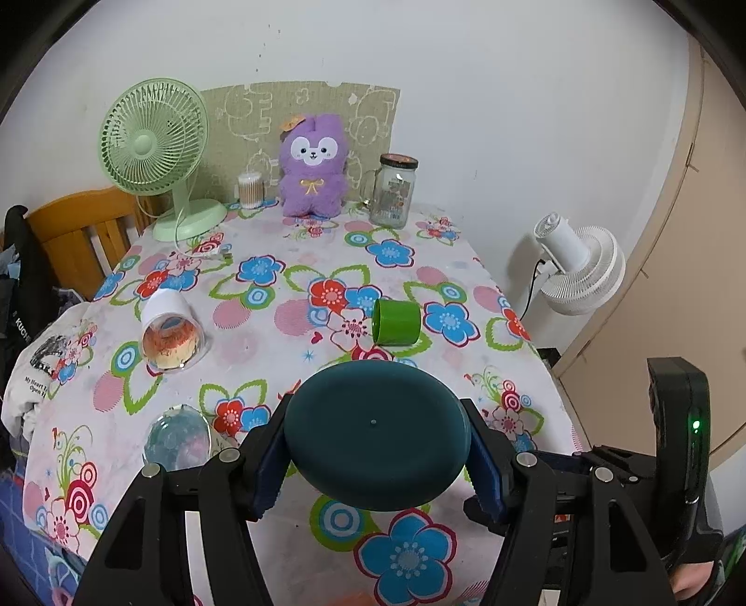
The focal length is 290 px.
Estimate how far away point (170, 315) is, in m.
0.24
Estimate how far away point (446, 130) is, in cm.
53.2
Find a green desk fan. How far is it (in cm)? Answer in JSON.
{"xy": [172, 148], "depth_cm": 30.0}
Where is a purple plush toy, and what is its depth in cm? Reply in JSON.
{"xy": [314, 150], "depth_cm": 46.8}
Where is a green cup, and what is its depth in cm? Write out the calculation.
Location: (397, 320)
Endpoints: (396, 300), (396, 345)
Size in pixels = 345 - 300 = 45 px
True size: about 5.0 cm
Distance from the camera = focal length * true size / size in pixels = 290 * 5.0 / 45 = 32.2 cm
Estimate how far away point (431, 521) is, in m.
0.20
